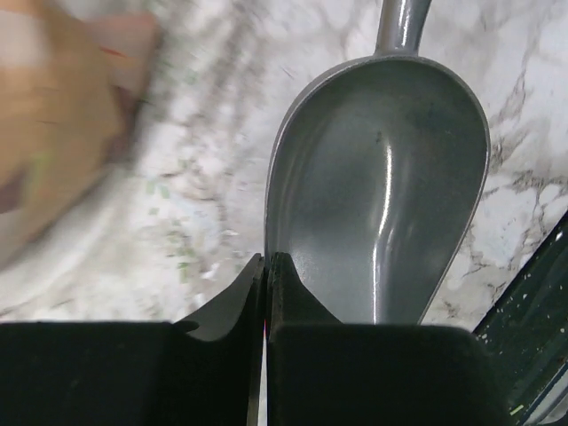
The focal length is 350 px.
Prompt: At which pixel can you see the grey metal scoop, and how far away, in centimeters?
Response: (382, 177), 14.7 cm

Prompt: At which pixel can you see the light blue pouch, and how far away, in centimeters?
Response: The camera can't see the light blue pouch from here.

Prompt: Need depth of the spot at pixel (500, 327) from the camera. I need it in centimeters.
Response: 24.5 cm

